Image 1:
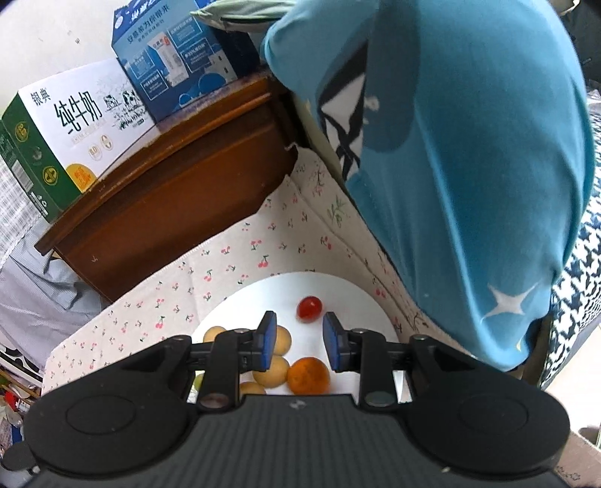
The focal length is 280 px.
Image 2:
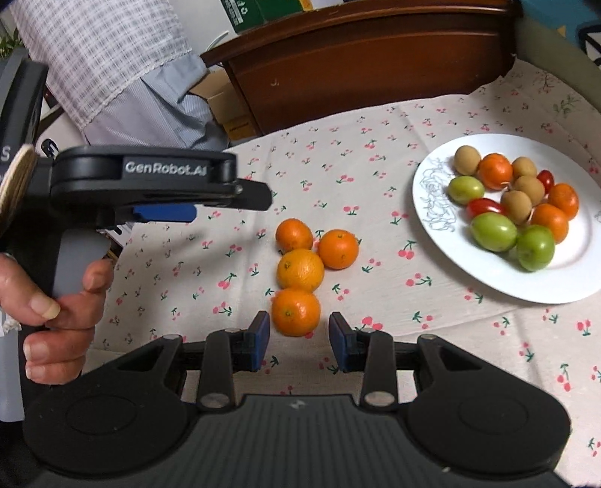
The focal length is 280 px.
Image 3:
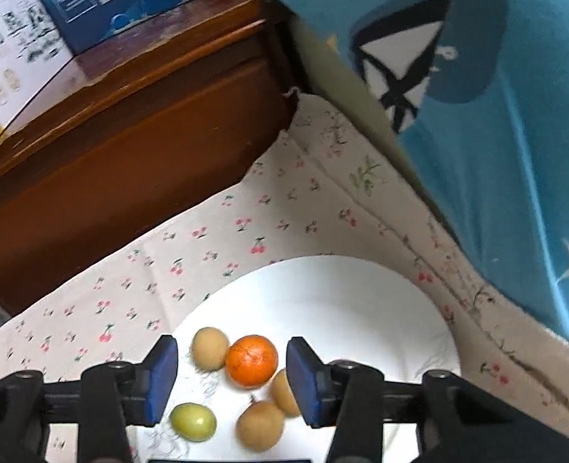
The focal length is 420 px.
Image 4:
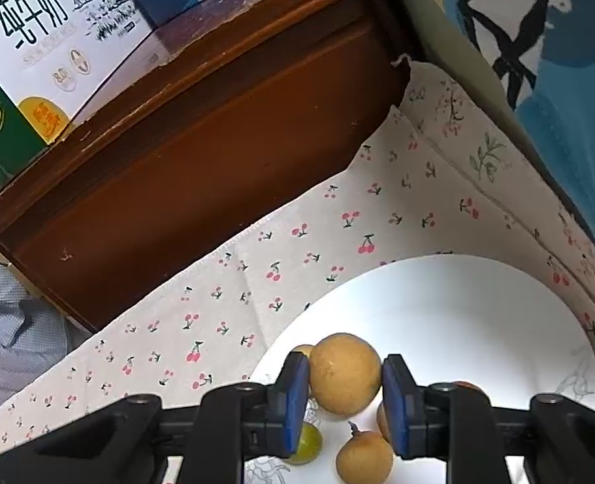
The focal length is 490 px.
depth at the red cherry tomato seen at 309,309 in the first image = 9.1 inches.
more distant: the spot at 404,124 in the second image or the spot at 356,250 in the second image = The spot at 404,124 in the second image.
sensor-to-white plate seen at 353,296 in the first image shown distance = 8.8 inches.
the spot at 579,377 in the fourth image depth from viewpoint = 7.4 inches.
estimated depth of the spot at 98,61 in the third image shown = 15.4 inches.
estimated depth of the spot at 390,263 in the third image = 10.8 inches.
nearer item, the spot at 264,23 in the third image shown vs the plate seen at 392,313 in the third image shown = The plate seen at 392,313 in the third image shown.
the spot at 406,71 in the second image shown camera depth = 12.7 inches.
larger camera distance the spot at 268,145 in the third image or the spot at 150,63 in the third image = The spot at 268,145 in the third image.
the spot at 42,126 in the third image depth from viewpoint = 12.8 inches.
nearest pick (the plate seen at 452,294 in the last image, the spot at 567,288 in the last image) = The spot at 567,288 in the last image.
